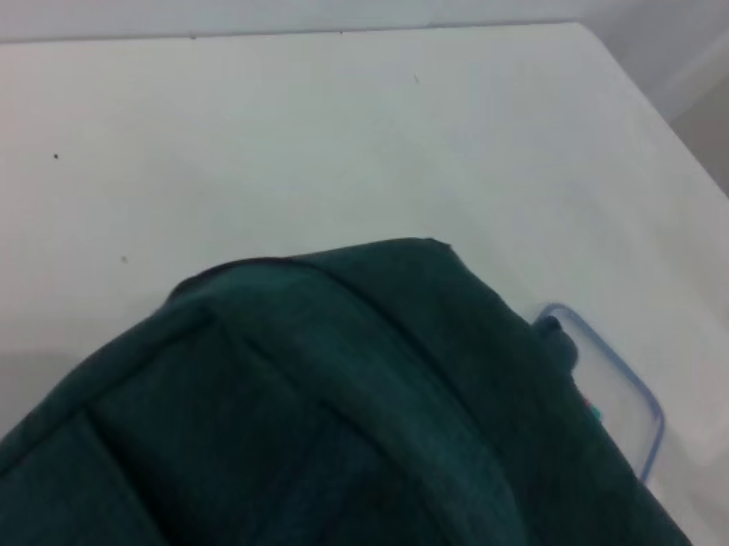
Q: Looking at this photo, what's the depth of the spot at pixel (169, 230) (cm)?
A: 40.8
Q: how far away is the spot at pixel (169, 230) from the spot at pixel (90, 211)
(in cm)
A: 3.9
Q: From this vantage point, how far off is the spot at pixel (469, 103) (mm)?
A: 646
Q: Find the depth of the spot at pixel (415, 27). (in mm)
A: 653
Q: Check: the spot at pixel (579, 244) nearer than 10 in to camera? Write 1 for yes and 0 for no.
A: 0
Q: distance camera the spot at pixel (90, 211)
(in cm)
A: 38.7
